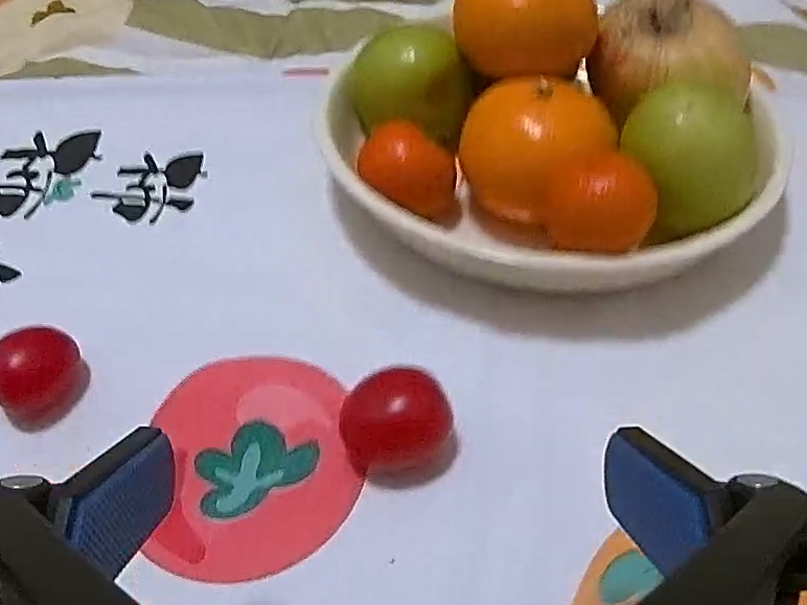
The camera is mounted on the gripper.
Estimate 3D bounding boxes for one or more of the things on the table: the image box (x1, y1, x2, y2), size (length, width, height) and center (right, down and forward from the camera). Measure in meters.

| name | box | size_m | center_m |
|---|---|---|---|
| red cherry tomato | [339, 367, 454, 472] | [0.031, 0.025, 0.024] | [-0.002, 0.038, 0.231] |

